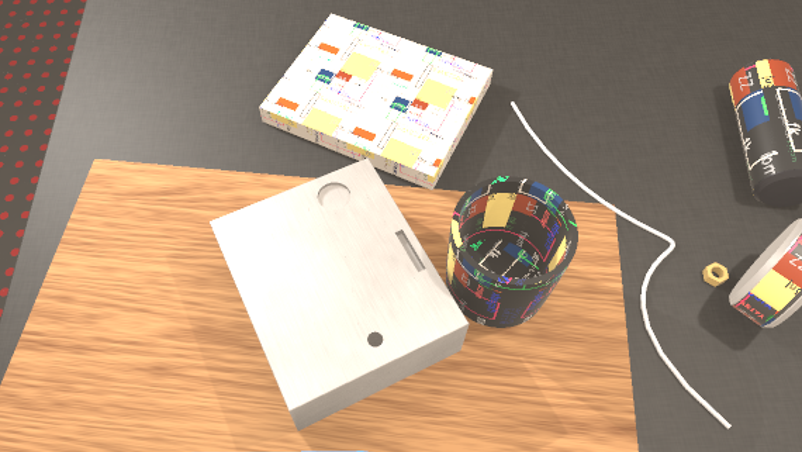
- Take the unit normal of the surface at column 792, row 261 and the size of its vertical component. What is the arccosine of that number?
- ~26 degrees
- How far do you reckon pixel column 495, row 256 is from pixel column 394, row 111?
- ~6.5 inches
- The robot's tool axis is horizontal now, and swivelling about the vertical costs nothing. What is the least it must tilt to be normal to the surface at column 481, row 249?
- ~89 degrees
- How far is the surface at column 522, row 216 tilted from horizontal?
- ~88 degrees
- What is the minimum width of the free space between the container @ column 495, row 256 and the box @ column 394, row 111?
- ~2.3 inches
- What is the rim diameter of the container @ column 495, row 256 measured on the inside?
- ~3.2 inches
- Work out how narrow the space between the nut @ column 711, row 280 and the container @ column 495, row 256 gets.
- ~5.1 inches
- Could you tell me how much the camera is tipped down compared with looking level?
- ~59 degrees
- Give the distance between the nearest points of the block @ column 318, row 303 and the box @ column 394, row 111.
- ~1.1 inches
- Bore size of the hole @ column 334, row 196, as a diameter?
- ~1.0 inches
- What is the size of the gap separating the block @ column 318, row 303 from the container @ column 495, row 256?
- ~0.5 inches
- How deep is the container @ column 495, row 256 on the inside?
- ~3.3 inches
